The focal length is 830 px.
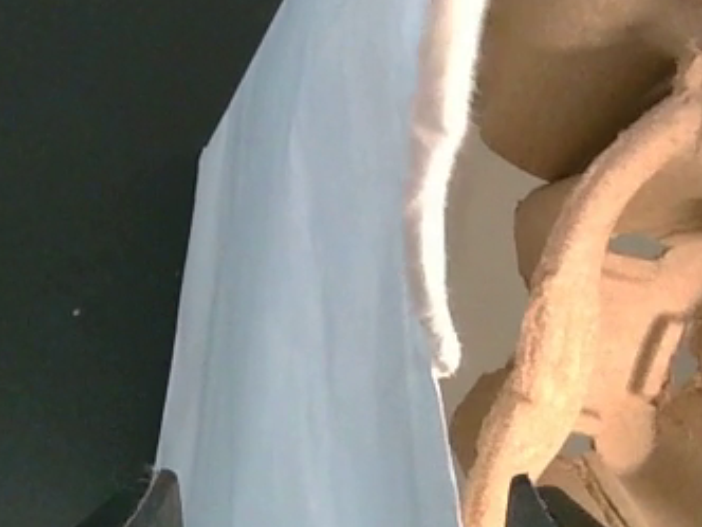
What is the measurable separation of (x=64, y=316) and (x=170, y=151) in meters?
0.090

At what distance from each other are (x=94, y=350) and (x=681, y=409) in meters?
0.251

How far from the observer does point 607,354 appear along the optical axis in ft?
0.546

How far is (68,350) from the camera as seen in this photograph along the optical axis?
35.0 centimetres

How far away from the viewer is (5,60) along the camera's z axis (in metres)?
0.367

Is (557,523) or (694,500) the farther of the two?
(694,500)

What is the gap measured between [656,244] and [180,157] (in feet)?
0.870

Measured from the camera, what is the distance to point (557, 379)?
122 mm

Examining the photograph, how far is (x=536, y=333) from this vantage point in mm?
119

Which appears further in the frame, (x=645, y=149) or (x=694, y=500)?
(x=694, y=500)

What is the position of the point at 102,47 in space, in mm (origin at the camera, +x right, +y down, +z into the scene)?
(-116, -101, 384)

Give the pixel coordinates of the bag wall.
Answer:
(297,362)

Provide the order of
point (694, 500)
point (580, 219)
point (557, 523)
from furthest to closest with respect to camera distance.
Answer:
point (694, 500)
point (580, 219)
point (557, 523)

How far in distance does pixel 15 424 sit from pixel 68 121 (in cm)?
13.4

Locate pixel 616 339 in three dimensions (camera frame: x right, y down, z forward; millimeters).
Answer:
(53, 15, 167)

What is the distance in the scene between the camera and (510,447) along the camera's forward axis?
0.121 meters

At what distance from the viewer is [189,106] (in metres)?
0.392

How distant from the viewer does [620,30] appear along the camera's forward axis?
0.135m
